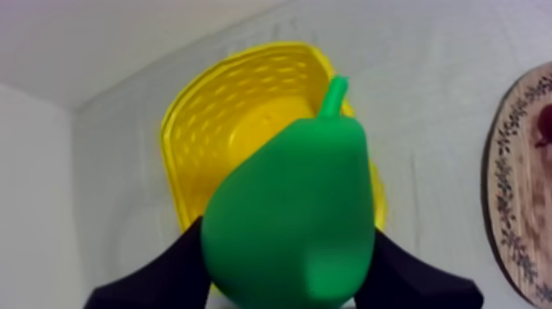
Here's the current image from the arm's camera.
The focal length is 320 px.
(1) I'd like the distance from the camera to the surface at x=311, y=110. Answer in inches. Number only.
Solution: 15.4
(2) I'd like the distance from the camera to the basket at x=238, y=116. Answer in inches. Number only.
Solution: 15.9
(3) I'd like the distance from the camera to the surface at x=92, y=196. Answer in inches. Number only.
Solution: 19.7
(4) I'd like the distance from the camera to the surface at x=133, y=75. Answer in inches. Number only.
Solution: 20.2
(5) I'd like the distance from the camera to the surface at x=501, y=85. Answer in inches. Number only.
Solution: 12.9
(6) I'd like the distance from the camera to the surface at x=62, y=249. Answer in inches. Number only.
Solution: 18.2
